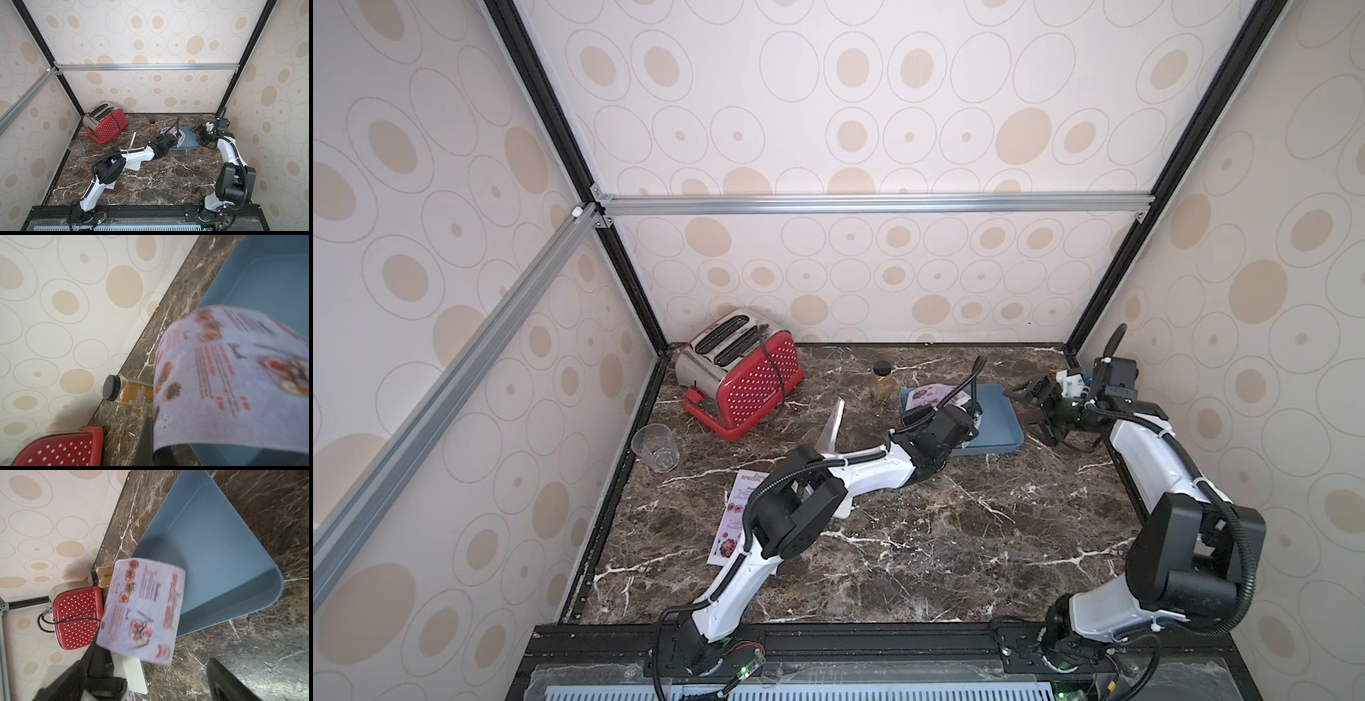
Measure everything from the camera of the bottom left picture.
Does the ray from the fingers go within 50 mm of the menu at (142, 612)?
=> yes
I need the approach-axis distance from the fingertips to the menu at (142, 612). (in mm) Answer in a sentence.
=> Along the tool axis, the menu at (142, 612) sits beyond the tool tip by 107 mm.
